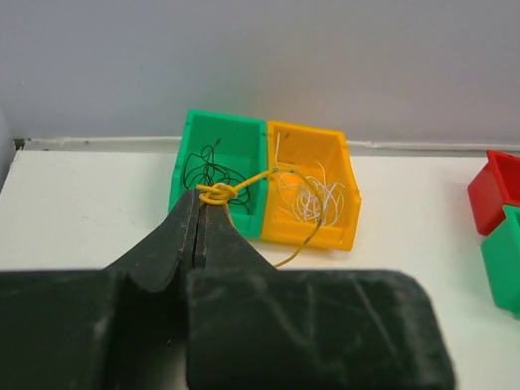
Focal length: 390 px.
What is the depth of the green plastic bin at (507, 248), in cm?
49.3
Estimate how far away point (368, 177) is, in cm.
63.8
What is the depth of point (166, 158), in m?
0.617
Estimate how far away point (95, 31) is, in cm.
52.5
